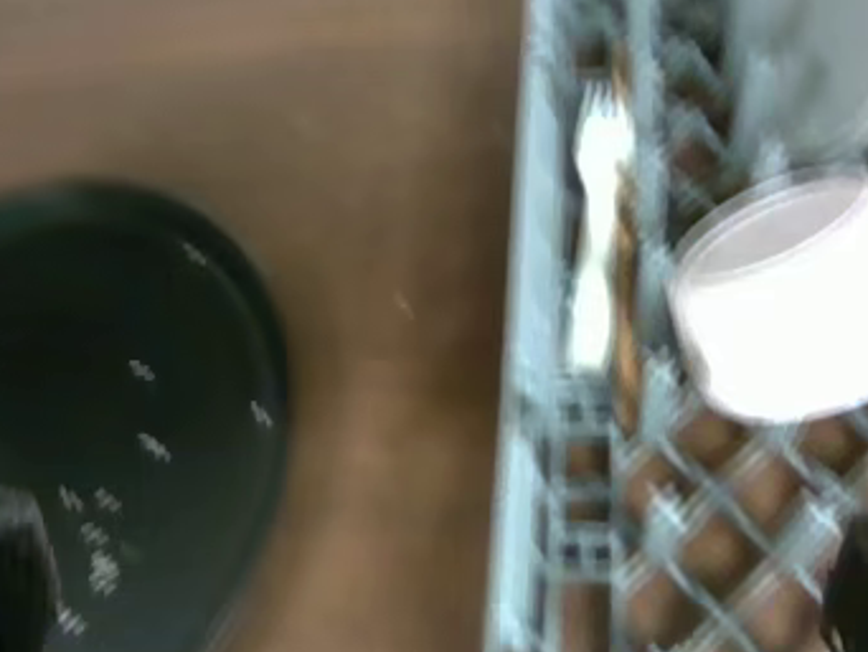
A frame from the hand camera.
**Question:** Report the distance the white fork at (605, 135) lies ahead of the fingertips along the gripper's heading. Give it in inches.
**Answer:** Approximately 13.5 inches.

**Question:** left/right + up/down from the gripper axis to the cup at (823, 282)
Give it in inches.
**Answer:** Right by 5.5 inches; down by 2.6 inches.

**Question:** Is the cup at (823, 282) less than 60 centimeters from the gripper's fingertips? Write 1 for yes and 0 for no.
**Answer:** 1

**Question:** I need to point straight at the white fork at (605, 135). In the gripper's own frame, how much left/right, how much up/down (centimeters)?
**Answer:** Right by 8.2 centimeters; down by 5.5 centimeters.

